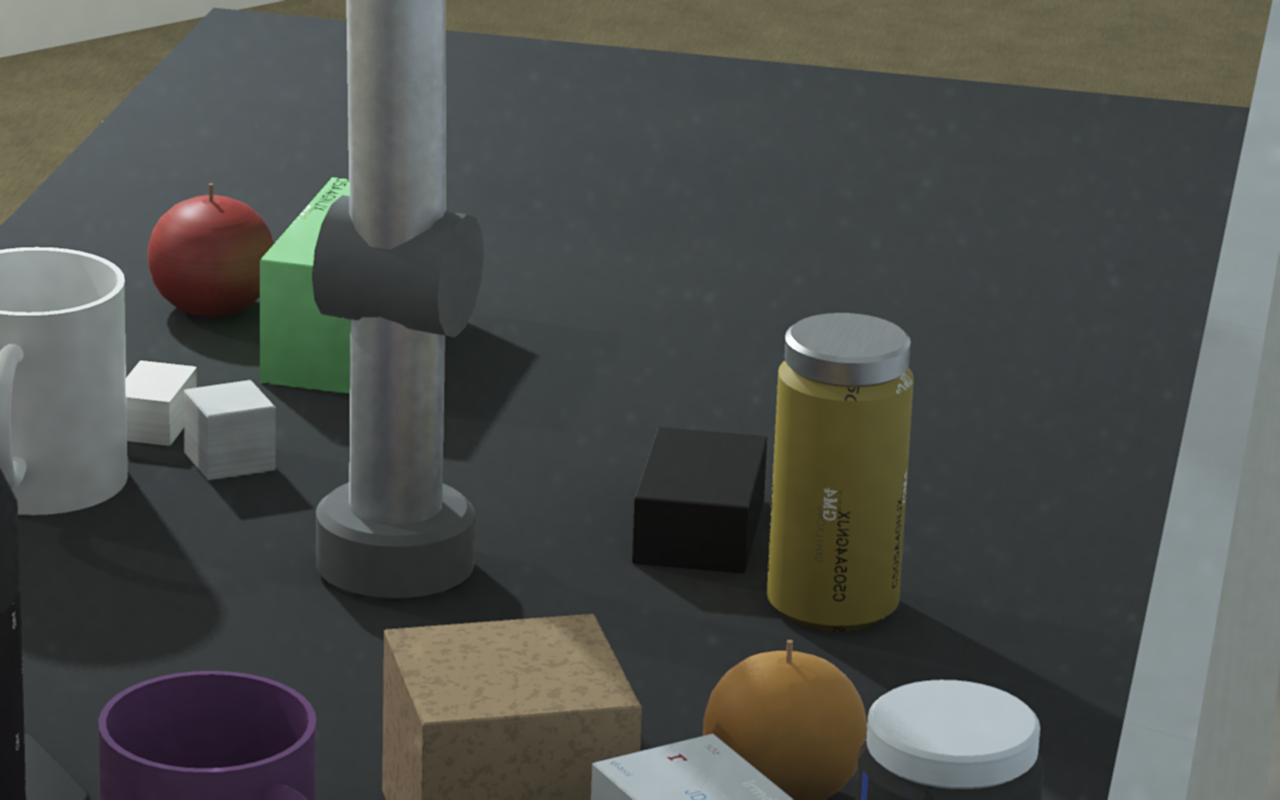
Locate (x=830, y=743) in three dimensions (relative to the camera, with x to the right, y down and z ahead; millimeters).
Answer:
(82, 147, 1789)

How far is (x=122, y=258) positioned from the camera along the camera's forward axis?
7.852ft

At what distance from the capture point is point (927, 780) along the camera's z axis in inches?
64.87

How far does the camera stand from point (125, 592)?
6.550 ft

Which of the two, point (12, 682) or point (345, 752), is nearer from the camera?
point (12, 682)

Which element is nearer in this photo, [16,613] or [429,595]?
[16,613]

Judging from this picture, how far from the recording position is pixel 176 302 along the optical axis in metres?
2.298

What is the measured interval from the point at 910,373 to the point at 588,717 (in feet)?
1.008

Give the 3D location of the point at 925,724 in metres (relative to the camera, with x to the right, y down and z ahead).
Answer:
(0.114, 0.129, 1.666)

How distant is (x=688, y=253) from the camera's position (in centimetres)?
243.1

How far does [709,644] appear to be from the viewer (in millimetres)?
1966

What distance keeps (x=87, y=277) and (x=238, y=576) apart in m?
0.193

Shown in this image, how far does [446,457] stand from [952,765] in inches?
22.39

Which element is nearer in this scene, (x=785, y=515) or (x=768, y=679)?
(x=768, y=679)

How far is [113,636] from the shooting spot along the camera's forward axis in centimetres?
195.3

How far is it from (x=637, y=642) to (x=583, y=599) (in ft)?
0.168

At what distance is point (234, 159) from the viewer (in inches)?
100.39
